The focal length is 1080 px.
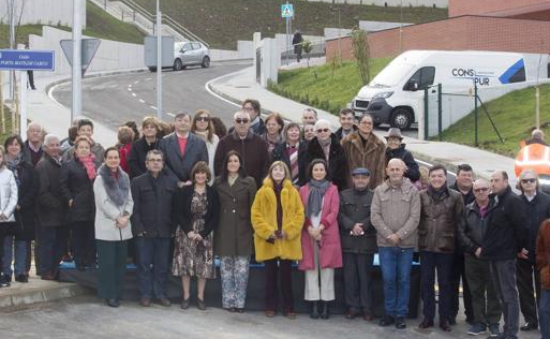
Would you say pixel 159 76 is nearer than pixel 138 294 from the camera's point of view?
No

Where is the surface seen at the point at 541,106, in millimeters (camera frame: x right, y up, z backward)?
(7940, 1866, -32095)

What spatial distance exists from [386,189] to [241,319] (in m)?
2.29

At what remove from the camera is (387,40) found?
44.5 metres

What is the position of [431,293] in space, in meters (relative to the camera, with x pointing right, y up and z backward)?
(1.84, -1.46, -12.72)

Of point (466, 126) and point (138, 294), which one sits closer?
point (138, 294)

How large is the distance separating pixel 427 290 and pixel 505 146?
55.0 feet

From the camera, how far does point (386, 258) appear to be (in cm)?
1266

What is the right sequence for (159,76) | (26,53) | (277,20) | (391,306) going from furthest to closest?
(277,20) → (159,76) → (26,53) → (391,306)

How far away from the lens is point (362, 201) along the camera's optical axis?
13.0m

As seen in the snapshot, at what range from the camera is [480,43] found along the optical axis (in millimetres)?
39508

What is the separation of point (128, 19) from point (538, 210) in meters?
58.4

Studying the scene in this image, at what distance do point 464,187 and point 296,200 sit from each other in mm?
2070

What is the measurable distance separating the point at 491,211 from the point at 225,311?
337 cm

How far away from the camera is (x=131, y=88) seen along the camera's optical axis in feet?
145

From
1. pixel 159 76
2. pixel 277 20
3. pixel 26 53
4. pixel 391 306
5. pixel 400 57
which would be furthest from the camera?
pixel 277 20

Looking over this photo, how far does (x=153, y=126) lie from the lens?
13.5 meters

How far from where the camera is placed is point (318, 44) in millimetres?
50292

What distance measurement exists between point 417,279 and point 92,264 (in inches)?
156

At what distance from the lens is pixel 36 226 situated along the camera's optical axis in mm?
13166

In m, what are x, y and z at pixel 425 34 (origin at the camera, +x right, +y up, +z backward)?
(5.87, 5.26, -42.14)

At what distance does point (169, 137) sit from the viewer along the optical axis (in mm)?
13408

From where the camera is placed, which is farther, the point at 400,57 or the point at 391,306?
the point at 400,57
